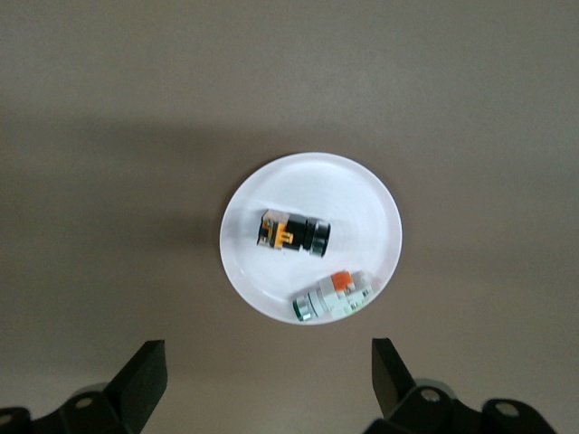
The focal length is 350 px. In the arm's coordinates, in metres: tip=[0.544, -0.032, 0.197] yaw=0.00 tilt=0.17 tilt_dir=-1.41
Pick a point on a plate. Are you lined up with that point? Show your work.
Plate: pixel (328, 187)
Spot straight below the gripper: (273, 231)
Gap right in the picture: about 0.056 m
Gap up in the picture: about 0.034 m
Picture right, in the arm's axes = (cos(yaw), sin(yaw)) = (cos(0.00), sin(0.00)) = (1.000, 0.000)
Picture up, in the arm's axes = (-sin(yaw), cos(yaw)) = (0.000, 1.000)
Move = gap right * picture right + gap up * picture up = 0.056 * (1.000, 0.000) + 0.034 * (0.000, 1.000) = (0.056, 0.034) m
Target = tip + move = (0.544, -0.032) + (0.056, 0.034) = (0.600, 0.002) m
Length of the move = sqrt(0.056^2 + 0.034^2) = 0.066 m
Lined up (within 0.02 m)? 0.066 >= 0.02, so no
